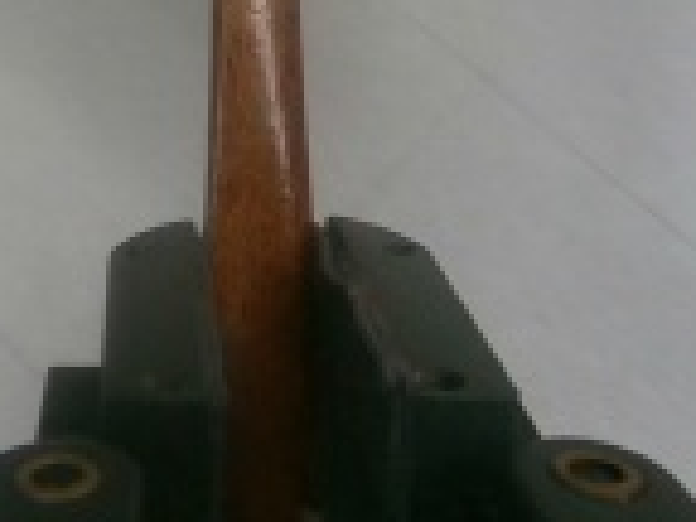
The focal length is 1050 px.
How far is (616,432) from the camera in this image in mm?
180

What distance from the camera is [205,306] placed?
0.281 feet

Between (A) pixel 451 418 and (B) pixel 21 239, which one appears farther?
(B) pixel 21 239

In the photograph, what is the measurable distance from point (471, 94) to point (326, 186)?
31 millimetres

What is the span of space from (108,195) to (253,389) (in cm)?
10.1

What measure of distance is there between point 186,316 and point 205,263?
12mm

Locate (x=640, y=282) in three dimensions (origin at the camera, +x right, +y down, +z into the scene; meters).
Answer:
(0.047, 0.004, 0.186)

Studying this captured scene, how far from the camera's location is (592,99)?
19.3cm

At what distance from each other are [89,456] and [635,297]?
0.132 m

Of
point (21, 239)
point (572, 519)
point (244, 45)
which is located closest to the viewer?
point (572, 519)

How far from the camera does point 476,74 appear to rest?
0.193 m

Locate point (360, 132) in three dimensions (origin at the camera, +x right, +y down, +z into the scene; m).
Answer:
(0.001, -0.023, 0.189)

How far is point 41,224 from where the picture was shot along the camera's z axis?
183 mm

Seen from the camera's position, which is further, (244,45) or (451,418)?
(244,45)

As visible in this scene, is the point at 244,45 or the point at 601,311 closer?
the point at 244,45

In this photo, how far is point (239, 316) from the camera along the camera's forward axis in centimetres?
9.4

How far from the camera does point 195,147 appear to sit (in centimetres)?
18.7

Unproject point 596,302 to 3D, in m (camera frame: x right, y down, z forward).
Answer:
(0.040, 0.007, 0.185)

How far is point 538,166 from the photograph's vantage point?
0.621ft

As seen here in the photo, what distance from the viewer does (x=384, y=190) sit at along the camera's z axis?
0.613 ft

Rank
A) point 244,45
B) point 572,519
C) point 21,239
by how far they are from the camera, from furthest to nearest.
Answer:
point 21,239
point 244,45
point 572,519
